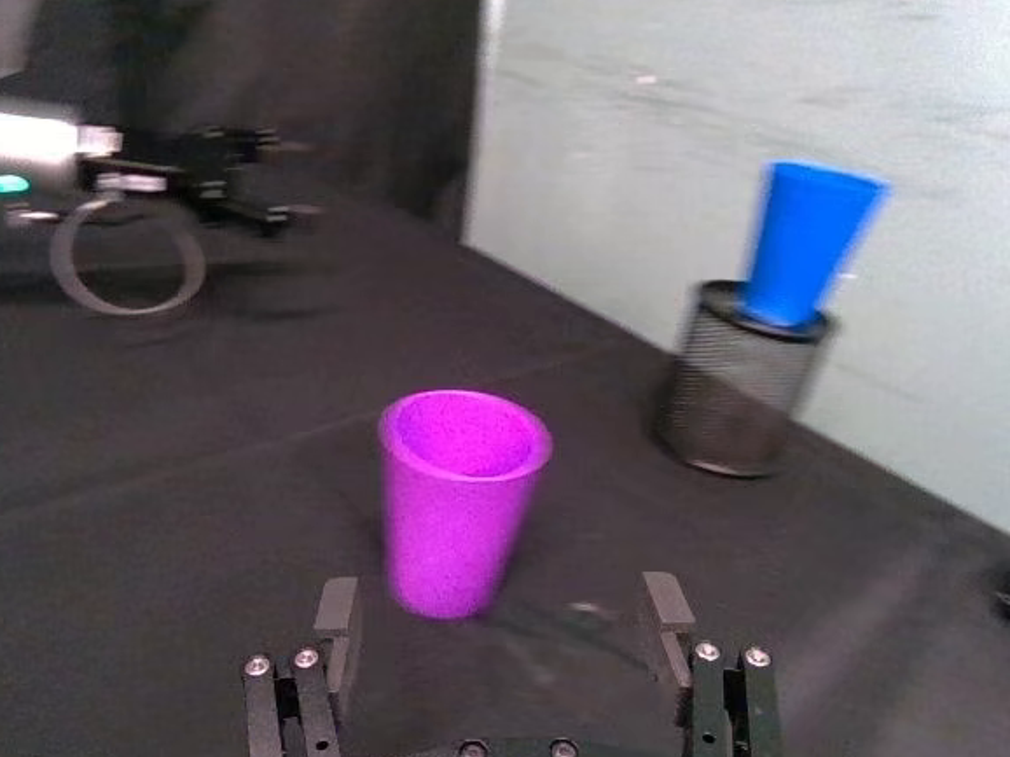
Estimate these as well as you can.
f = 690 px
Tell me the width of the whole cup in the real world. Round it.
2 in.
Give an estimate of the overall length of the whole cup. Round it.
4 in.
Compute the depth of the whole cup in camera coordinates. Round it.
10 in.
